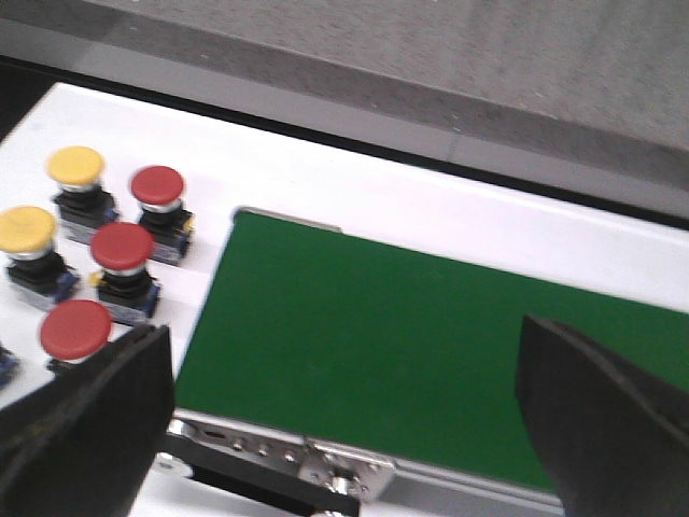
Would a right-to-left scan of this photo reach the green conveyor belt located at [334, 336] before the yellow mushroom-head push button located at [87, 209]?
=> yes
If we keep only the pixel columns to the left of the green conveyor belt located at [334, 336]'s center, is the yellow mushroom-head push button located at [87, 209]'s center kept?
=> yes
